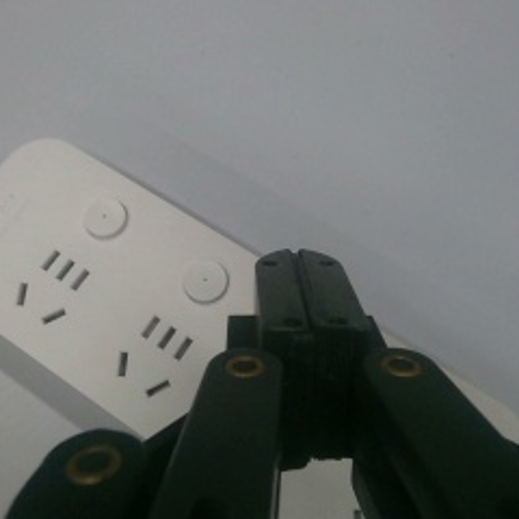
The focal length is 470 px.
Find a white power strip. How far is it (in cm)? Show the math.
Location: (100, 297)
Edge pixels: (37, 360), (152, 195)
Span in the image = √((152 - 37)² + (360 - 195)²) = 201 px
Actual span ≈ 6.6 cm
Depth = focal length × actual span / span in the image = 470 × 6.6 / 201 = 15.4 cm
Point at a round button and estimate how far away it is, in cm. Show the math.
Location: (206, 284)
Edge pixels: (184, 282), (228, 282)
Span in the image = 228 - 184 = 44 px
Actual span ≈ 1.4 cm
Depth = focal length × actual span / span in the image = 470 × 1.4 / 44 = 15.0 cm
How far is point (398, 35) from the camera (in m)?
0.227
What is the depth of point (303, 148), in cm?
20.7
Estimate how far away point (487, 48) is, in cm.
22.5
